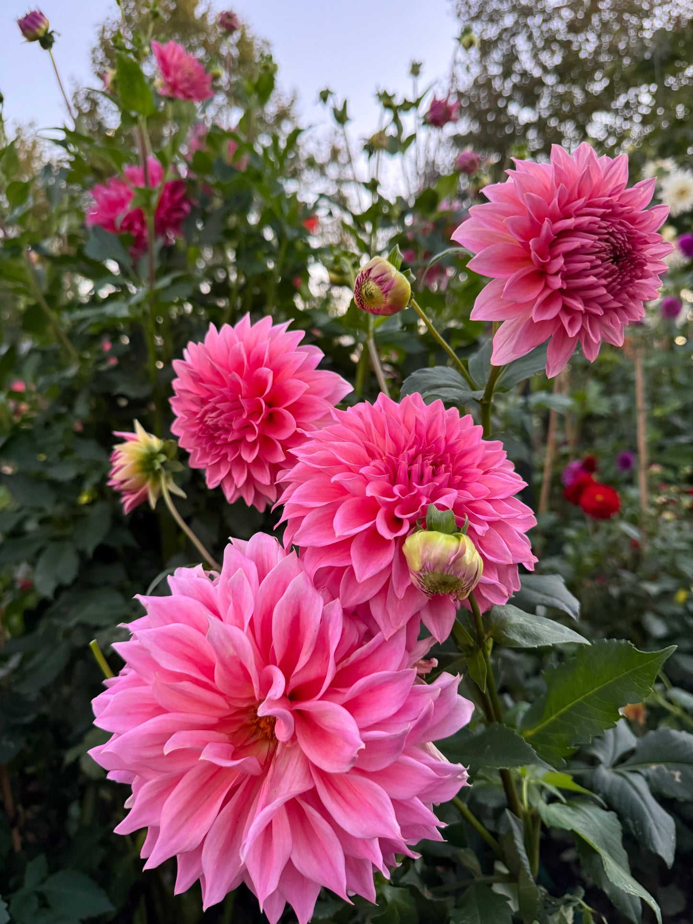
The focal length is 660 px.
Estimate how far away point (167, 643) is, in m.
0.275
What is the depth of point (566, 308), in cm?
31.4
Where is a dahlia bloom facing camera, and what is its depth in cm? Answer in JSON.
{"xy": [389, 502], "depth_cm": 27.9}
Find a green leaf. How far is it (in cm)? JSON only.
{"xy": [590, 695], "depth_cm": 36.1}
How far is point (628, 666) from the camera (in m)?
0.346
